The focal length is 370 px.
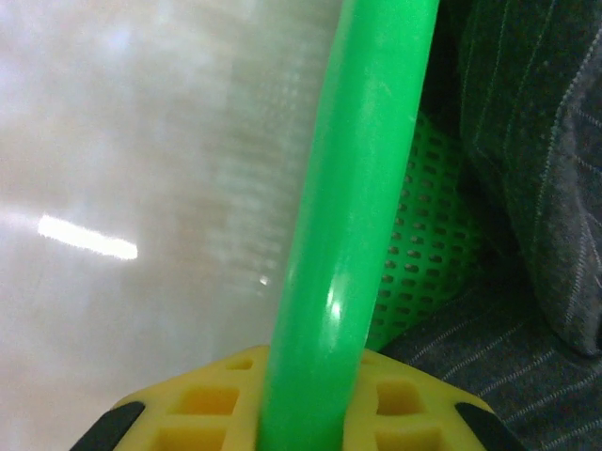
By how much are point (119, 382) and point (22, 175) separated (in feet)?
0.276

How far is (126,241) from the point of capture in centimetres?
13.9

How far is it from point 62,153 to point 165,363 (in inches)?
3.45

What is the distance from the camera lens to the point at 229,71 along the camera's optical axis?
146 millimetres

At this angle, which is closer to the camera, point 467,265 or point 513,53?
point 513,53

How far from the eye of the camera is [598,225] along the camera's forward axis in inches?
4.07

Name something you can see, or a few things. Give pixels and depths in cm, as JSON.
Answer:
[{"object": "green plastic basket", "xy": [423, 244], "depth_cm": 15.4}, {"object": "dark charcoal shirt", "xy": [528, 188], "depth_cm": 9.5}]

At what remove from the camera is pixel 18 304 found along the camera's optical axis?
0.424 feet

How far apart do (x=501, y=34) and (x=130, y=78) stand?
12.1 centimetres

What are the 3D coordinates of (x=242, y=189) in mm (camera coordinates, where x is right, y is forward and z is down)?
(-21, 151, -16)

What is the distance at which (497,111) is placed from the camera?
0.325ft

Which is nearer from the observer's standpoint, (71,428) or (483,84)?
(483,84)

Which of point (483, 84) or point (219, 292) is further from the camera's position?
point (219, 292)

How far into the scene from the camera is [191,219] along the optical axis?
14.6 cm

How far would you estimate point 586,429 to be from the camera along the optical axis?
0.110 meters

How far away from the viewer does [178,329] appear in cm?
14.7

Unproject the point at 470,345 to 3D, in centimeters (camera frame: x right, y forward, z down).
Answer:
(5.8, 12.1, 3.8)

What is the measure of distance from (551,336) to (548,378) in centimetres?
1.2
